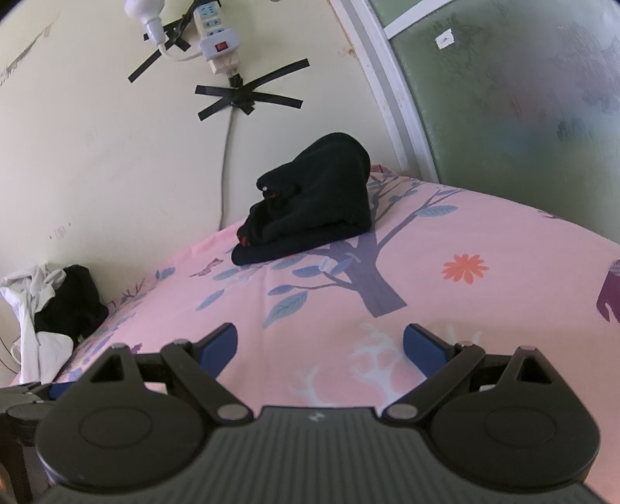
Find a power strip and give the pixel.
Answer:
(215, 35)

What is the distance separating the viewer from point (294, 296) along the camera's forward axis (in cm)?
24.5

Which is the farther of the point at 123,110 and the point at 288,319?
the point at 123,110

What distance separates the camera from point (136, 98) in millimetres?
426

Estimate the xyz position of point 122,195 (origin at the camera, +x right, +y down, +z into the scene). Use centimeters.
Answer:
(-40.3, -12.0, 48.3)

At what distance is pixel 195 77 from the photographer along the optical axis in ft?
1.454

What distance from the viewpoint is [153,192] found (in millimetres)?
499

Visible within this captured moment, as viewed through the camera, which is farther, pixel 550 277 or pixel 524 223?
pixel 524 223

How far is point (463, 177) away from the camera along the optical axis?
42.7 centimetres

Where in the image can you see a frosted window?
(522, 97)

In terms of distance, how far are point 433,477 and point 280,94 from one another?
584 mm

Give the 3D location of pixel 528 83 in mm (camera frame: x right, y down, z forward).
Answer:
(233, -189, 211)

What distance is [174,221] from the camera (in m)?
0.529

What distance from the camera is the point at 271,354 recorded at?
0.620ft

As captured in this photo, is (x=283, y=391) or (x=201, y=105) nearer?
(x=283, y=391)

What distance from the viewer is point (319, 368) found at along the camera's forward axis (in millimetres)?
164

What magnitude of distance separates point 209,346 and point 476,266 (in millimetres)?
174

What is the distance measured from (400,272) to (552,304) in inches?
4.59

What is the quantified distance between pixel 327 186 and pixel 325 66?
0.343 meters
